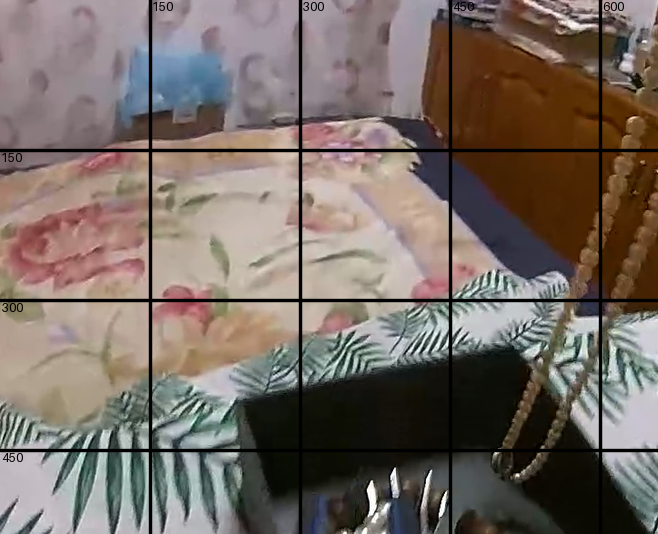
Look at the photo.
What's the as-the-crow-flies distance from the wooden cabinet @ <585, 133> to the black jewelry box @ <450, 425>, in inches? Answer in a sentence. It's about 57.9 inches.
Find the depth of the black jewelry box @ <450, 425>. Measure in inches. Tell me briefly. Looks like 9.8 inches.
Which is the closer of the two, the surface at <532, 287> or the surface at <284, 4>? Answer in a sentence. The surface at <532, 287> is nearer.
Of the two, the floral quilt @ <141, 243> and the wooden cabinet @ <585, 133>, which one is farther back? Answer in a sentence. The farther one is the wooden cabinet.
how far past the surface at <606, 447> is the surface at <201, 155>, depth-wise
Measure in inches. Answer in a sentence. I'd say 38.3 inches.
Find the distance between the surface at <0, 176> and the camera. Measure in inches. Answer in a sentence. It's roughly 45.1 inches from the lens.
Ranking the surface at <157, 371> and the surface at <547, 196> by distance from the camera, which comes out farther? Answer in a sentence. The surface at <547, 196> is further.
